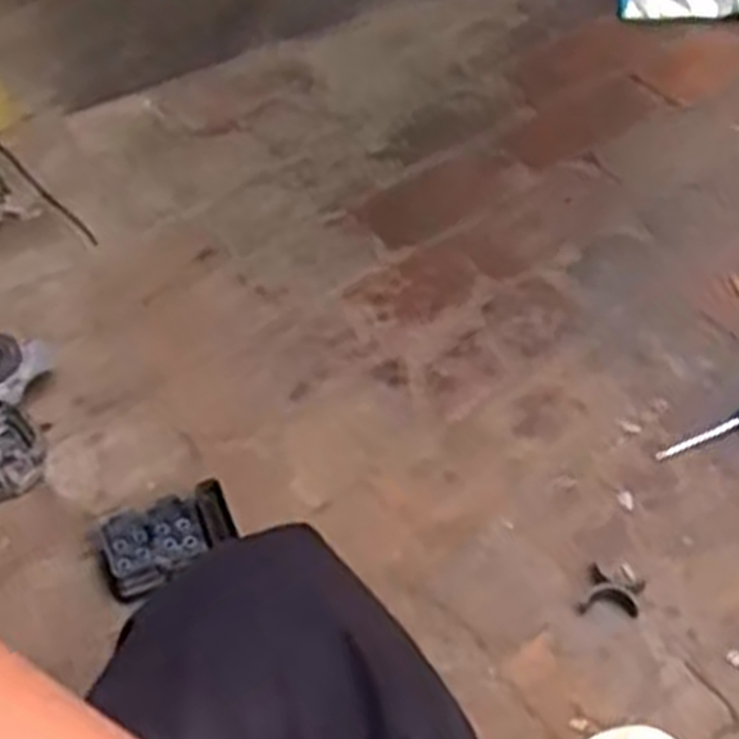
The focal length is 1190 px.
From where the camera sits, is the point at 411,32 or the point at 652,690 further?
the point at 411,32

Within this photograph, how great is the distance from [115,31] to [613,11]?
2.284 ft

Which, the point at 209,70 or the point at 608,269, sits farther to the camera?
the point at 209,70

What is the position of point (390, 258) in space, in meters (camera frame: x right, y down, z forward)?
(0.024, -0.127, 1.369)

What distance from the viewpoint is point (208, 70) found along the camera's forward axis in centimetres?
162.4

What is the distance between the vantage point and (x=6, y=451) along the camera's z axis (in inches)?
47.27

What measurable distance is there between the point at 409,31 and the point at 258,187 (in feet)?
1.130

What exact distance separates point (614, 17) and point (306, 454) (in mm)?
828

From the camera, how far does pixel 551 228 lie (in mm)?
1382

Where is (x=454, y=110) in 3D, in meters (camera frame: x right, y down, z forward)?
(0.112, -0.342, 1.561)

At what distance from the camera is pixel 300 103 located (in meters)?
1.578

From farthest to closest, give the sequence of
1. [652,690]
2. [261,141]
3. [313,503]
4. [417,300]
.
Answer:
[261,141]
[417,300]
[313,503]
[652,690]

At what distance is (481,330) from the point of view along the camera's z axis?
1.289 m

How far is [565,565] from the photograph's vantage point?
1099 mm

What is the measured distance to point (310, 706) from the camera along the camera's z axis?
529 mm

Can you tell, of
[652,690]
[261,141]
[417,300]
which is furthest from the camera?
[261,141]

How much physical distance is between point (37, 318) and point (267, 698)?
0.892 metres

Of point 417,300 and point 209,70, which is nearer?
point 417,300

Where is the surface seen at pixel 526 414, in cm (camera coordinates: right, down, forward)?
(16.1, 4.6, 122.1)

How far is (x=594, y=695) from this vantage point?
40.65 inches

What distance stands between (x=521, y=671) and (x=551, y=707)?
0.040 m

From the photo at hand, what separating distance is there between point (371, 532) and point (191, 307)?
0.353m

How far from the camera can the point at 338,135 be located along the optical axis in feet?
5.034
